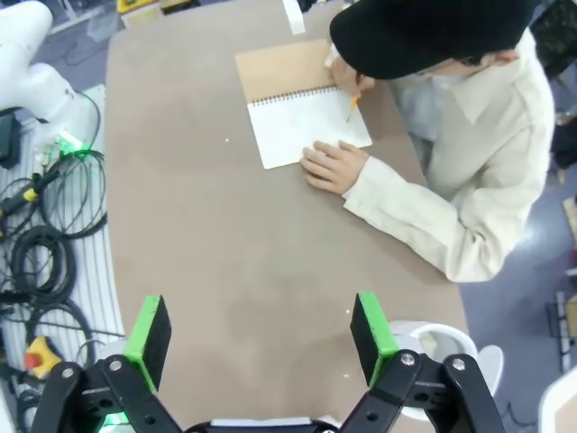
What depth would a depth sensor at the camera report for the notebook at [301, 109]?

60.3 cm

Range to pixel [555, 298]?

142.5 cm

Could you figure out which of pixel [439, 179] and pixel [212, 407] is farther away?

pixel [439, 179]

Calculate the distance from the notebook at [301, 109] to pixel [22, 249].

76.0 cm

is the camera less than 100 cm away from pixel [435, 170]
Reply YES or NO.

YES

how far away is pixel [226, 187] from the camera in this shot

56.4 cm

